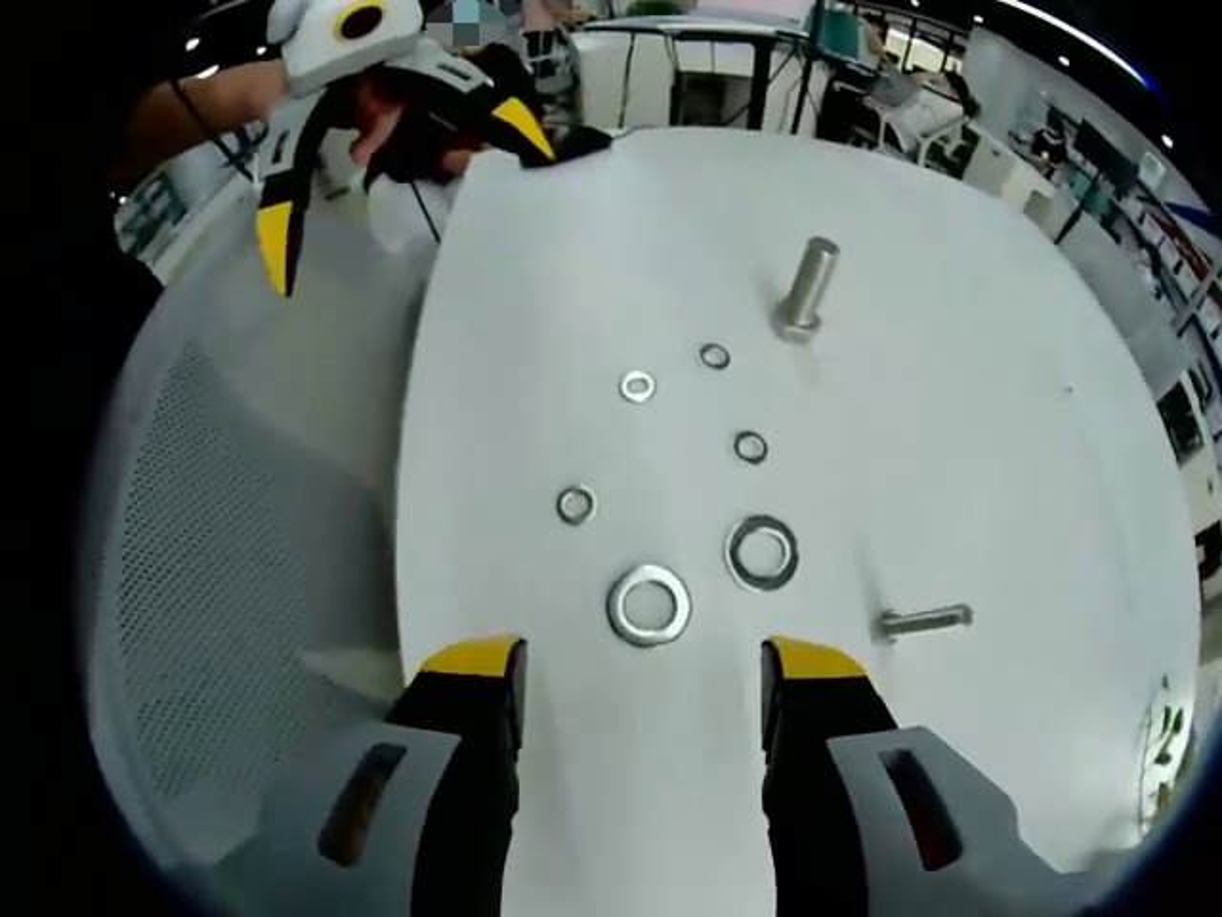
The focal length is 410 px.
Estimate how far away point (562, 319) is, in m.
0.239
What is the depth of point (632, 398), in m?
0.211
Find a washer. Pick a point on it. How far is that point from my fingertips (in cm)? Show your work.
Where the fingertips would meet: at (637, 652), depth ≈ 12.5 cm
Washer: at (655, 574), depth ≈ 17.2 cm
Ahead = object depth − fingertip depth = 17.2 − 12.5 = 4.7 cm
Right of the fingertips ≈ 0.9 cm
Down from the fingertips ≈ -1.5 cm
Straight-line distance = √(ahead² + right² + down²) = √(4.7² + 0.9² + (-1.5)²) = 5.0 cm
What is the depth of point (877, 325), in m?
0.236
